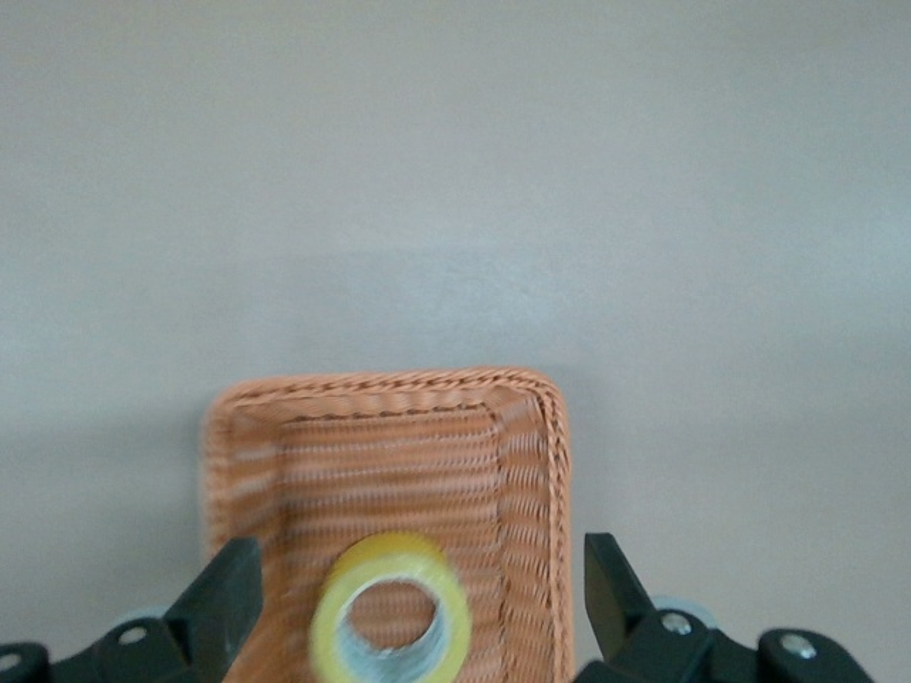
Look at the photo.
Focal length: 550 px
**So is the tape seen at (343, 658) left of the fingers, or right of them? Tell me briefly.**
It's left for the tape seen at (343, 658).

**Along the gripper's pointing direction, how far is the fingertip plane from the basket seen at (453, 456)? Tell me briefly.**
About 26.1 cm along the axis.

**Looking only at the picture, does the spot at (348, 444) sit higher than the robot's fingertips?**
Yes.

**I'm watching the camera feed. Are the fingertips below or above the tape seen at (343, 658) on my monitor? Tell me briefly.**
In the shot, the fingertips are above the tape seen at (343, 658).

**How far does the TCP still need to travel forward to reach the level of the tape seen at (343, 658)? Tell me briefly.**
Approx. 20.3 cm.

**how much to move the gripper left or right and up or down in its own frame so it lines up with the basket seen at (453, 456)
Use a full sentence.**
Move the gripper 0.9 cm to the right and 5.8 cm down.

